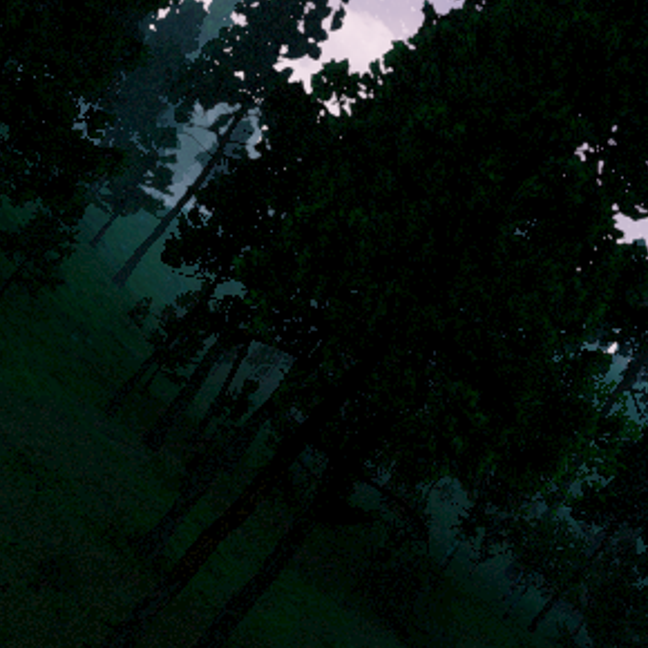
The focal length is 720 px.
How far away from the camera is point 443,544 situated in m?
73.3

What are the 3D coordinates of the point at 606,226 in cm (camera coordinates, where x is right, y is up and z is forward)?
(641, 216, 1555)

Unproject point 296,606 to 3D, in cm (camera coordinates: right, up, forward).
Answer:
(-151, -1743, 4357)

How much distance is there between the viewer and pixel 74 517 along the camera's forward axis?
3472 cm

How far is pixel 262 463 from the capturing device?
71.3 feet

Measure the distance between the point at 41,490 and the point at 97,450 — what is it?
27.2ft

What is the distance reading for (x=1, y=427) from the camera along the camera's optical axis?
3729 centimetres

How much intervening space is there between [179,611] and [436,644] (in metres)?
24.0

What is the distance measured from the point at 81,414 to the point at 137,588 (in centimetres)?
1606

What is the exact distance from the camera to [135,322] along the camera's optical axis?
73.0 metres

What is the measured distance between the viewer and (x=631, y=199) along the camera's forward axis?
16.9 meters

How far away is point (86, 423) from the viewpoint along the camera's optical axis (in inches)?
1794

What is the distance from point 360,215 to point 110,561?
2549cm

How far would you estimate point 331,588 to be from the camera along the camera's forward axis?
50.6 metres

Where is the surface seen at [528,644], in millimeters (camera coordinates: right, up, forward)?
(18094, -28279, 59828)

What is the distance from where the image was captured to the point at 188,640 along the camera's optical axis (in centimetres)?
3247

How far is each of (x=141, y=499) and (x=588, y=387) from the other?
101ft
